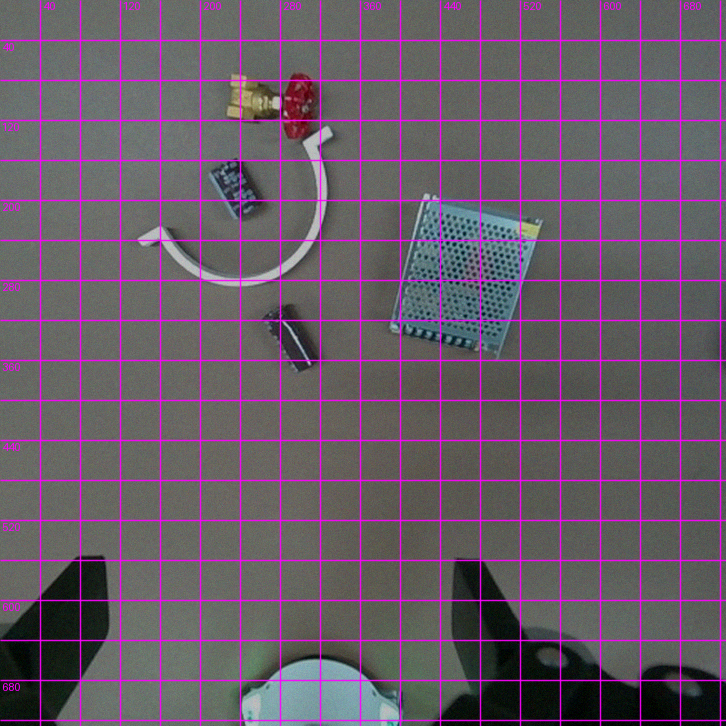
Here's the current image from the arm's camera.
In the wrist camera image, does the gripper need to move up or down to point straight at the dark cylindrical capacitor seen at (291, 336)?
up
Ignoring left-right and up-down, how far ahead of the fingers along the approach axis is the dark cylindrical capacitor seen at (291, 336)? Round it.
40 centimeters
